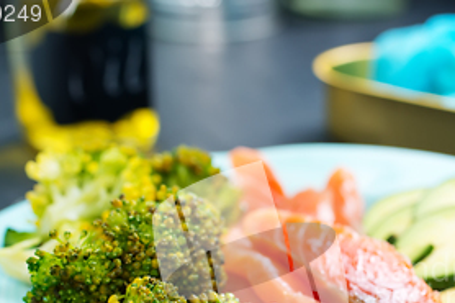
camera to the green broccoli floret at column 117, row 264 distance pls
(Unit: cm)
28.2 centimeters.
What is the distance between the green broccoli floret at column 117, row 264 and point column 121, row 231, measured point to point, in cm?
Looks like 1.1 centimeters.
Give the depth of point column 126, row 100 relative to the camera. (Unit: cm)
Approximately 46.5 centimeters.
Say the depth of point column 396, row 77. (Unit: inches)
Its depth is about 20.5 inches.
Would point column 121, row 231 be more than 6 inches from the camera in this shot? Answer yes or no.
Yes
